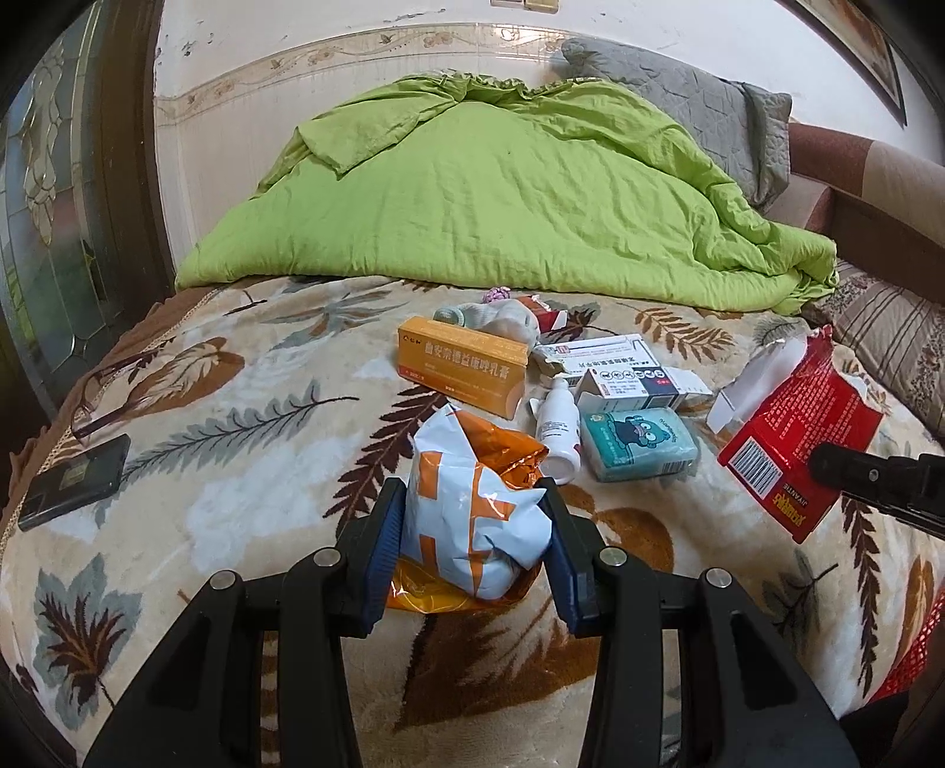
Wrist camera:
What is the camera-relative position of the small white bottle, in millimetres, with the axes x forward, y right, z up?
(218, 55, -24)
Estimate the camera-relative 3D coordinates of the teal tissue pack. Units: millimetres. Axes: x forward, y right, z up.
(219, 110, -33)
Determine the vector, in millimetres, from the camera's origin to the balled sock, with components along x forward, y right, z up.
(273, 24, 58)
